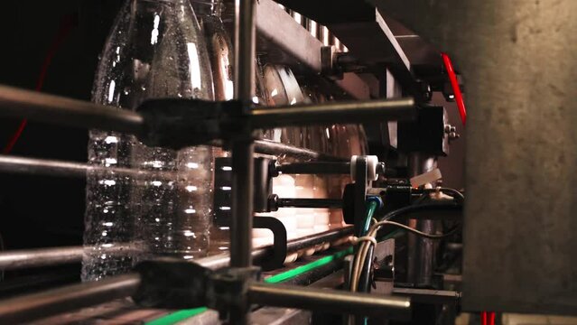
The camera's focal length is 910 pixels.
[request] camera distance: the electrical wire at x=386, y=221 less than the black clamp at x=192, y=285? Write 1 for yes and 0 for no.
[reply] 0
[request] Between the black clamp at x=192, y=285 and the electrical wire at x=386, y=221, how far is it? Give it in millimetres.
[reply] Roughly 276 millimetres.
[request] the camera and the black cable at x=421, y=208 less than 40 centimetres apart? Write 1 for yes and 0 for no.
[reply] 0
